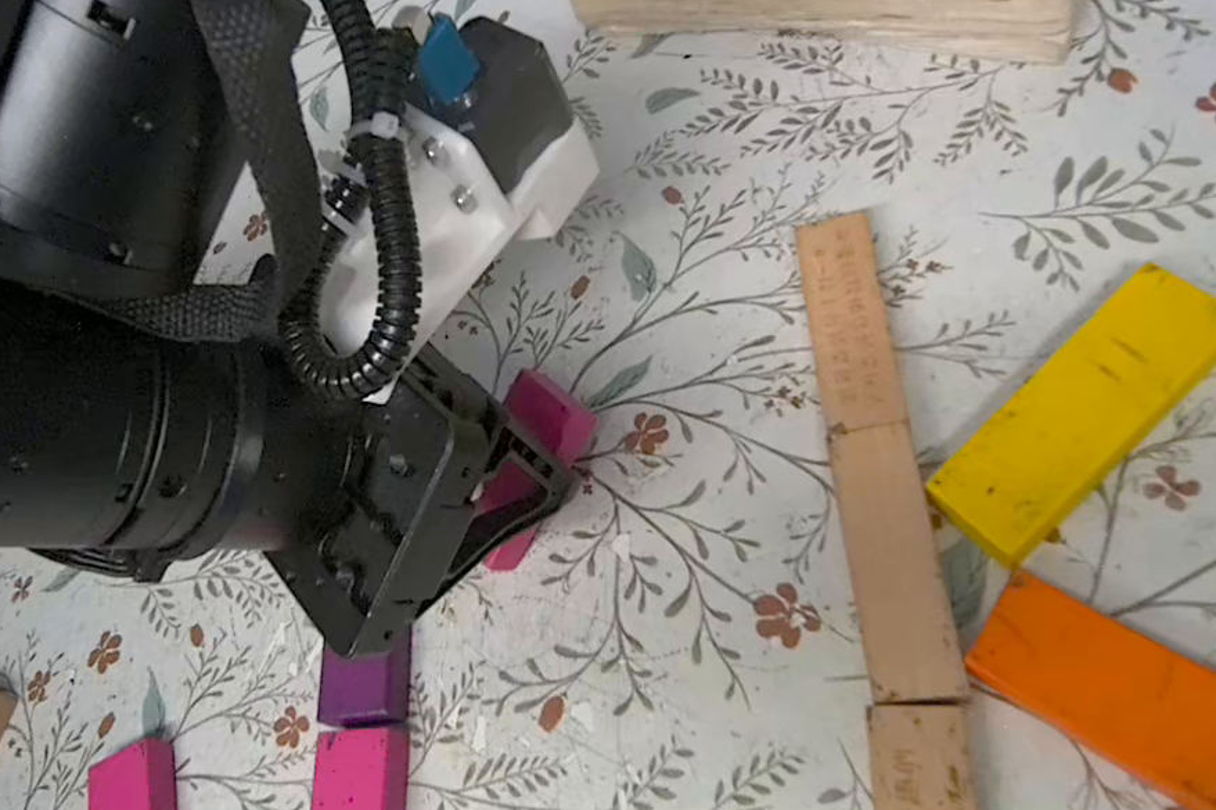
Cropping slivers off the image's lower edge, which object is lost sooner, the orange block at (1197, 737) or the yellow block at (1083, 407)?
the orange block

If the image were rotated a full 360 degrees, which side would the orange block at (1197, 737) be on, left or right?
right

